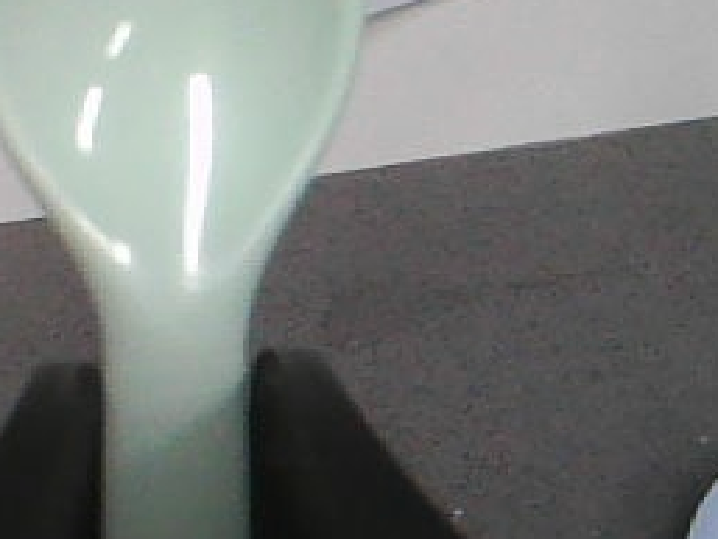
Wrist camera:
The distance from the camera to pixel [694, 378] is 28.6in.
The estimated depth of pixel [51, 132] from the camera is 5.1in.
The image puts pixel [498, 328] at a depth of 29.9in.
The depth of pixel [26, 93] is 5.1in.
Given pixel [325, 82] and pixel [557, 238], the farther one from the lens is pixel [557, 238].
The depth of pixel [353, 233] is 32.6in.
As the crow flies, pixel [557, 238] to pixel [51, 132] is 27.6in.
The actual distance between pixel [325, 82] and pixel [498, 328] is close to 24.7in.
